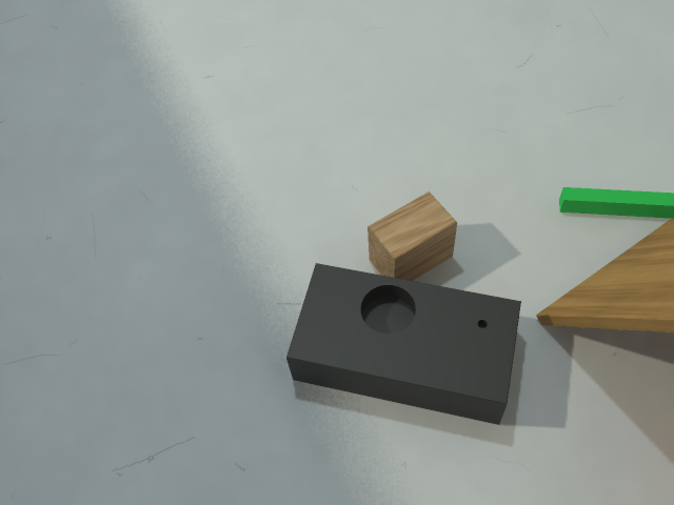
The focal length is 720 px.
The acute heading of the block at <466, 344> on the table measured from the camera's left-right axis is 14°.
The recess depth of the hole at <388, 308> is 1.4 centimeters.
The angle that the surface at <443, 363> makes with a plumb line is 90°.
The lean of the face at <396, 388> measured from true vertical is 0°.
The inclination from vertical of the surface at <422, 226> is 90°.
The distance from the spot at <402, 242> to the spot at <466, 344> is 6.8 centimeters.
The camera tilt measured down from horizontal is 58°.
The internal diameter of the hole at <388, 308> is 3.0 centimeters.
